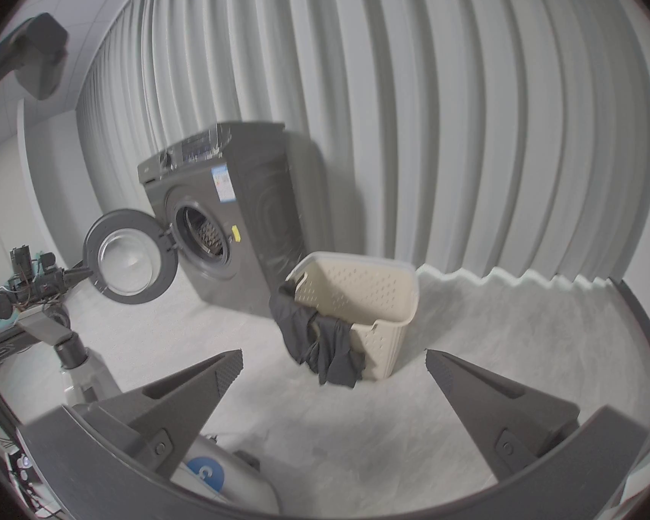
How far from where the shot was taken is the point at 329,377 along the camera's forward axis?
0.552 m

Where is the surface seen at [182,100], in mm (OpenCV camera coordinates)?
(-963, -1051, 901)

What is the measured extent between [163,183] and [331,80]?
838 millimetres

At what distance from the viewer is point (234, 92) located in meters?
0.849

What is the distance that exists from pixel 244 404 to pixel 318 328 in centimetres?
46.6

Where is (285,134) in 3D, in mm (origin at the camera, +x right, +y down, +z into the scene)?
(-195, -610, 852)

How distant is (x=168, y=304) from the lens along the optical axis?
1.128 metres

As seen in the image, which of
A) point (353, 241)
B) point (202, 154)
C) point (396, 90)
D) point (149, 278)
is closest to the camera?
point (202, 154)

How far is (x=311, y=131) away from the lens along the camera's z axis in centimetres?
86.6

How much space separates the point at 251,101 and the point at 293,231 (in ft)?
2.404

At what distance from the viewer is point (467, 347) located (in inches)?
25.46

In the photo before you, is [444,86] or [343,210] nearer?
[444,86]

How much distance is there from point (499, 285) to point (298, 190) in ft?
4.029

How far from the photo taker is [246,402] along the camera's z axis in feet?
2.014

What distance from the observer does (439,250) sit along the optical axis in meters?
0.952

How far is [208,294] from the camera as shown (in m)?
1.009

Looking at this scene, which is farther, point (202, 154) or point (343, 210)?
point (343, 210)

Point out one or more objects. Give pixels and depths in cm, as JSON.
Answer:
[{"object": "basket", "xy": [360, 295], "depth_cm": 75.0}, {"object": "clothes", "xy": [318, 341], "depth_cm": 52.9}]
